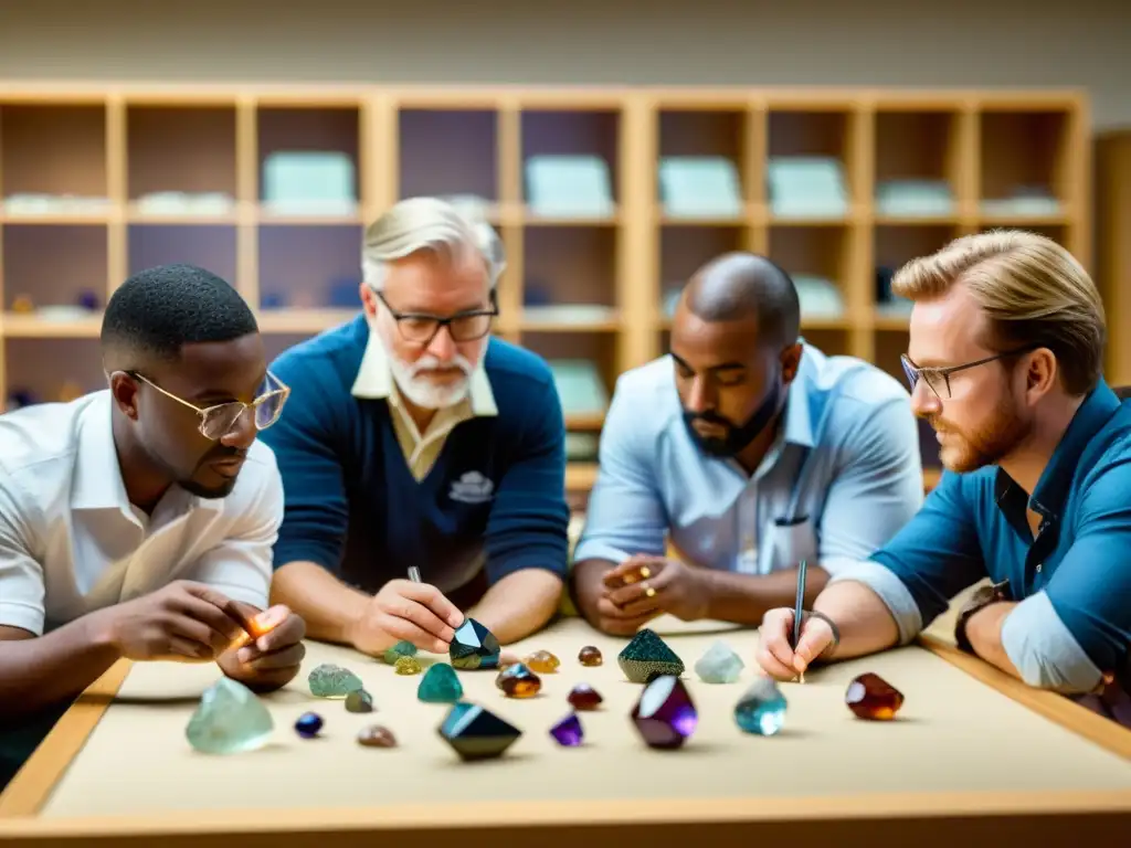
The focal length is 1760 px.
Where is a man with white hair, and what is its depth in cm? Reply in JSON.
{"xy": [422, 453], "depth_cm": 206.0}
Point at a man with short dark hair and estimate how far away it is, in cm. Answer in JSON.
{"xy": [740, 460], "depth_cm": 209.4}
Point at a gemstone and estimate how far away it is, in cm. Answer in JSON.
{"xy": [229, 720], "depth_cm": 146.7}
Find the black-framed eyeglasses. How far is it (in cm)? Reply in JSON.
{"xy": [944, 373], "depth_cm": 168.7}
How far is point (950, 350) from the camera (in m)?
1.687
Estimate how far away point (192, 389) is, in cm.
167.0
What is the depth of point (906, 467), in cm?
206.4
